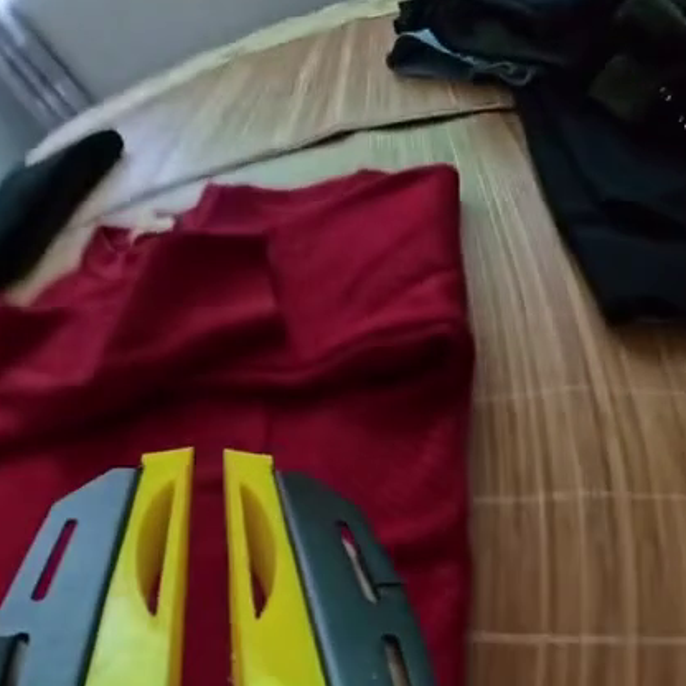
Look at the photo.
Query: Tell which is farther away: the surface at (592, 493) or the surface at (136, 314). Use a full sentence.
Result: When the surface at (592, 493) and the surface at (136, 314) are compared by camera distance, the farther is the surface at (136, 314).
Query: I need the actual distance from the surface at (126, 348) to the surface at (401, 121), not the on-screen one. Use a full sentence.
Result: The direct distance between the surface at (126, 348) and the surface at (401, 121) works out to 17.1 inches.
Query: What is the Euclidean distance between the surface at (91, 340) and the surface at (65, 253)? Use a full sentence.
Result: Taking depth into account, the surface at (91, 340) and the surface at (65, 253) are 13.1 inches apart.
